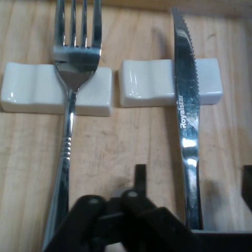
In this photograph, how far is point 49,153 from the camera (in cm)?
22.7

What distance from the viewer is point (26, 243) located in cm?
20.7

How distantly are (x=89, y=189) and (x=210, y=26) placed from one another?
168 millimetres

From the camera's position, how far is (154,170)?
22.8 cm

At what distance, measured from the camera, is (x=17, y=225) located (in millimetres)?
210

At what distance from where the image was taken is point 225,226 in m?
0.22

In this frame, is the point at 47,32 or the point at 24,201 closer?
the point at 24,201

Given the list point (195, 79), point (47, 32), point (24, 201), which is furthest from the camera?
point (47, 32)

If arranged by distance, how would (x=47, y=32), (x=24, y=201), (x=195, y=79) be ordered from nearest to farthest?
(x=24, y=201)
(x=195, y=79)
(x=47, y=32)

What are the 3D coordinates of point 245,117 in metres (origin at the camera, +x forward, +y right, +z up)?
(0.246, 0.092, 0.006)

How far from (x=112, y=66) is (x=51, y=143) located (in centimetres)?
7.7

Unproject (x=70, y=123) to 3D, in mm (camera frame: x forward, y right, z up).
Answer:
(226, -39, 2)

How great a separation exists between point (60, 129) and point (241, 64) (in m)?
0.15

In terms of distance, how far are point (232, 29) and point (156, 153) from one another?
0.424ft

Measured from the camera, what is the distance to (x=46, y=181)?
0.22 metres

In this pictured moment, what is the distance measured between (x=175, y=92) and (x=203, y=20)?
0.272ft

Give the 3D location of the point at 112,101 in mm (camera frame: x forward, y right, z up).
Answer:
(242, -10, 19)

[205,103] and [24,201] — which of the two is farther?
[205,103]

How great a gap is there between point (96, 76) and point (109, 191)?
81 mm

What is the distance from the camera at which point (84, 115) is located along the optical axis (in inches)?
9.29

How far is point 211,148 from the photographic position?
237 millimetres

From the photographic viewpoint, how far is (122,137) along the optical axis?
235mm
